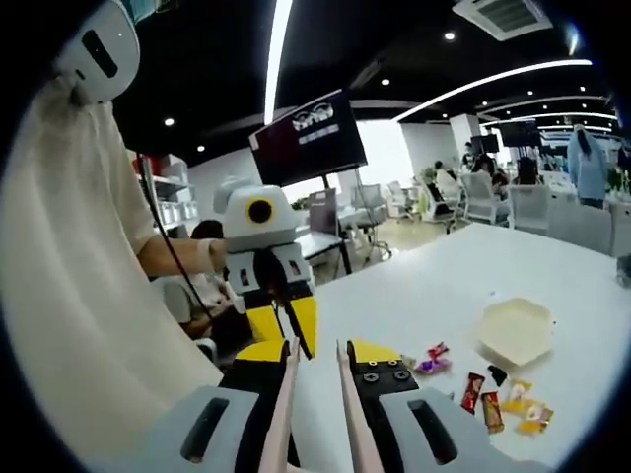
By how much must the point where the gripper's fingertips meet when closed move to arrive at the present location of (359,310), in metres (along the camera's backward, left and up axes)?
(-0.458, -0.106, -0.142)

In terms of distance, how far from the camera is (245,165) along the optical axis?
14.284 ft

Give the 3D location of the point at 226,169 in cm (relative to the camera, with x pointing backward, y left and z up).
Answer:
(-429.9, 216.7, 172.1)

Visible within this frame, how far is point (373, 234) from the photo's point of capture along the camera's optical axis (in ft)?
13.250

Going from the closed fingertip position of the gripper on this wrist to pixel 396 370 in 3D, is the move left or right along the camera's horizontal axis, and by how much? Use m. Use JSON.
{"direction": "right", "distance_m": 0.021}

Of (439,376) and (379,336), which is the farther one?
(379,336)

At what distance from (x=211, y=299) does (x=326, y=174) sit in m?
1.000

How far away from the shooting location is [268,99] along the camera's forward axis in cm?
228.9

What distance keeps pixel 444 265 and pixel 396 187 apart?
13.868 ft

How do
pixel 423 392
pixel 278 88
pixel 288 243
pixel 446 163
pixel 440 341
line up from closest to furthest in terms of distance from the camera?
pixel 423 392
pixel 288 243
pixel 440 341
pixel 278 88
pixel 446 163

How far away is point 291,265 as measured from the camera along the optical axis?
0.621 ft

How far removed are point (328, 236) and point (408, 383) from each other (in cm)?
97.2

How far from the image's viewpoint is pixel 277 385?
0.065m

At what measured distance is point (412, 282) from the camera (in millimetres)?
647

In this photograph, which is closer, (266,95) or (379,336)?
(379,336)

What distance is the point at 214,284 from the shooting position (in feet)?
4.017

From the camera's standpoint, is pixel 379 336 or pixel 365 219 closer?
pixel 379 336

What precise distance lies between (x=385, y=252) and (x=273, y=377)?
296.8 centimetres

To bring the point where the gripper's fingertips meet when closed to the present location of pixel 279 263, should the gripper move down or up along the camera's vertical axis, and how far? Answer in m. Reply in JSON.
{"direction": "up", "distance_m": 0.037}

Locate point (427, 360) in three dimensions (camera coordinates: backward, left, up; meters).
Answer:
(-0.338, -0.221, -0.238)

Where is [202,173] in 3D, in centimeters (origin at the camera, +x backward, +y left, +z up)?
(-421.3, 278.1, 166.8)

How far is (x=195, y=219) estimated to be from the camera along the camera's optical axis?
2758 millimetres

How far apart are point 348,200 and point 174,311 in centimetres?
472.8

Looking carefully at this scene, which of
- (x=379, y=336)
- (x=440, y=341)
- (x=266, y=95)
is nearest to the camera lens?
(x=440, y=341)

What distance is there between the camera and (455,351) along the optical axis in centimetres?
32.7

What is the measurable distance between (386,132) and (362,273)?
5.452 metres

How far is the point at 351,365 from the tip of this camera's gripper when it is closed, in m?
0.046
